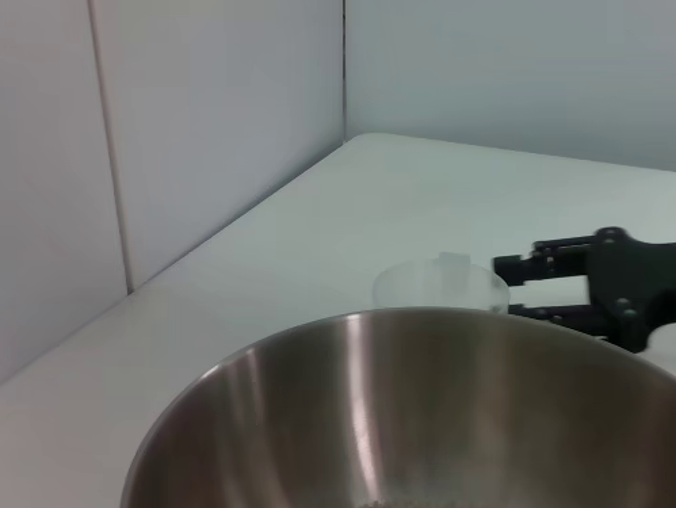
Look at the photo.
Compute the depth of the spot at [184, 148] in camera coordinates. Measure in centimeters. -> Roughly 60.8 cm
Compute the depth of the spot at [583, 81] in camera coordinates. Measure in centimeters. -> Roughly 80.7 cm
Compute the depth of the spot at [148, 405] in camera coordinates. Measure in centimeters. -> Roughly 46.5 cm
Compute the depth of the spot at [282, 274] in camera coordinates. Measure in centimeters. -> Roughly 60.3 cm
Compute the depth of the spot at [420, 255] in camera coordinates. Measure in centimeters. -> Roughly 62.8 cm
